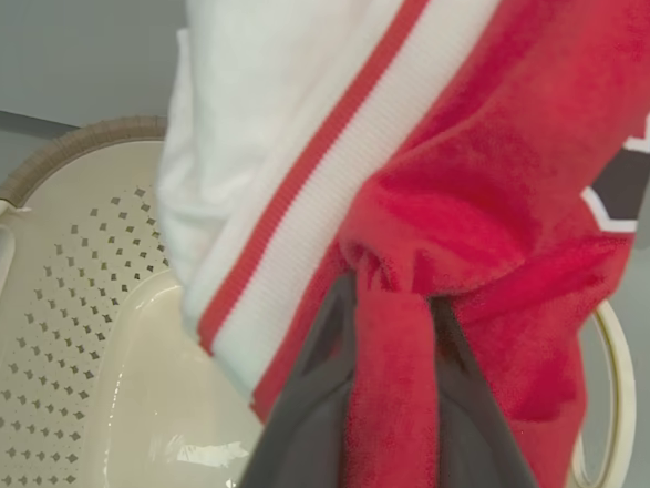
[request] farther from camera: pixel x=29, y=124 or pixel x=102, y=36?
[reply] pixel x=29, y=124
[request] Pixel x=9, y=57 is how far from the camera in millimetres? A rough figure will do. Just the number.
[reply] 352
[request] So how far is pixel x=9, y=57 from pixel x=29, y=124 in millimetres? A rough figure will do. Just the number.
[reply] 74
[request] Range to pixel x=64, y=89 in millimetres? A rough figure will do. Just the number.
[reply] 373
[request] Find the distance between pixel x=134, y=75 and the camera. (Unit: millimetres) A rough figure will do. Just the number.
[reply] 346
[request] Let me know the depth of pixel x=188, y=366. (Unit: millimetres) A rough figure will do. Just the number.
[reply] 352
[request] Tell me the distance from the viewpoint to pixel x=127, y=420. (Unit: millimetres) A rough figure will do. Just the number.
[reply] 334
